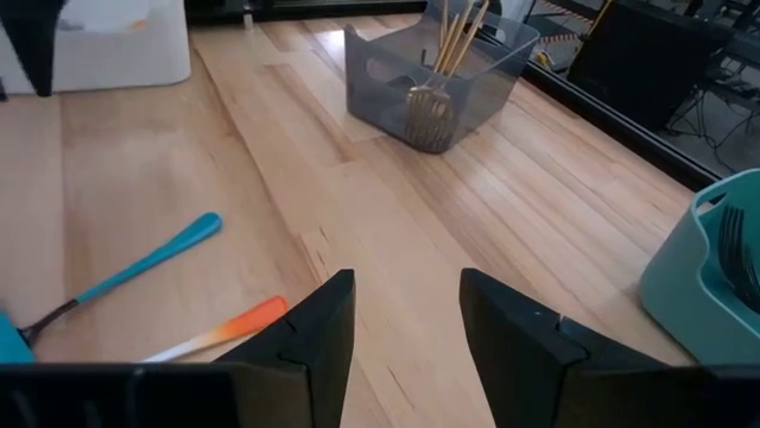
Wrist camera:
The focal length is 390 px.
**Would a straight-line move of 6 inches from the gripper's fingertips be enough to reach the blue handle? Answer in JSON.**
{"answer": false}

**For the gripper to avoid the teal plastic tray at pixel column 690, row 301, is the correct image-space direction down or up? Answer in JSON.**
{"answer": "up"}

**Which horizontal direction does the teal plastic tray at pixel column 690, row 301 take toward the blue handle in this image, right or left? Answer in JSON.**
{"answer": "left"}

